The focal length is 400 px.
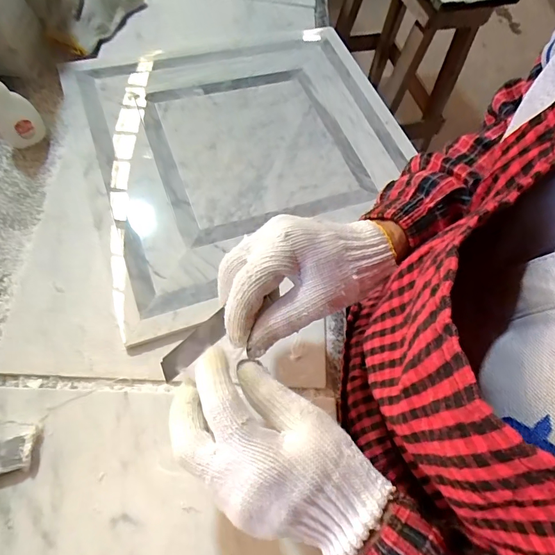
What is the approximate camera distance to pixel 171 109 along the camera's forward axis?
0.516 m

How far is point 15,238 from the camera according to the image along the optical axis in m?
0.437

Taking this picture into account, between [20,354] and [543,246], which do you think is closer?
[543,246]

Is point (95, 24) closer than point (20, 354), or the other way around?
point (20, 354)

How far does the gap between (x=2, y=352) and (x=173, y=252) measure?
0.596 feet

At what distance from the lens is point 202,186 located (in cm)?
46.0

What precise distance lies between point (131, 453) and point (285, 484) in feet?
0.572

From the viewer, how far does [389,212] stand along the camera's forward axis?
0.307 meters

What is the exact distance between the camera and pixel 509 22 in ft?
6.568

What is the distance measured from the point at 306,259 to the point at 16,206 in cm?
37.2

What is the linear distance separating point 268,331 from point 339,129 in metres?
0.340

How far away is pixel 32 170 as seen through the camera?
1.578ft

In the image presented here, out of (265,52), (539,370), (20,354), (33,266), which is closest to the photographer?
(539,370)

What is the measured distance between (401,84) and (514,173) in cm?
111.6

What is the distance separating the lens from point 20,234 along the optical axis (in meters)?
0.438

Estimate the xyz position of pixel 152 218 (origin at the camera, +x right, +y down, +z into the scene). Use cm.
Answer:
(-13.4, -6.3, 43.4)

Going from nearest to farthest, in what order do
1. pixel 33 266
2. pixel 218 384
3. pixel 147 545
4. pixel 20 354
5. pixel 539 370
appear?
pixel 539 370 < pixel 218 384 < pixel 147 545 < pixel 20 354 < pixel 33 266

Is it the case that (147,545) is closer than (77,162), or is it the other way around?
(147,545)

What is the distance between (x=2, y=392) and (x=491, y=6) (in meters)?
1.342

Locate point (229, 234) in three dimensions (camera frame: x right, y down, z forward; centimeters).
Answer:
(-5.2, -4.7, 43.8)

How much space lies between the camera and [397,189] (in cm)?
33.0

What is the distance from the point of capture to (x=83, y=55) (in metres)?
0.588

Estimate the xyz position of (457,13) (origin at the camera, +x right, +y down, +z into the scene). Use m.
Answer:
(0.466, -0.683, 1.045)
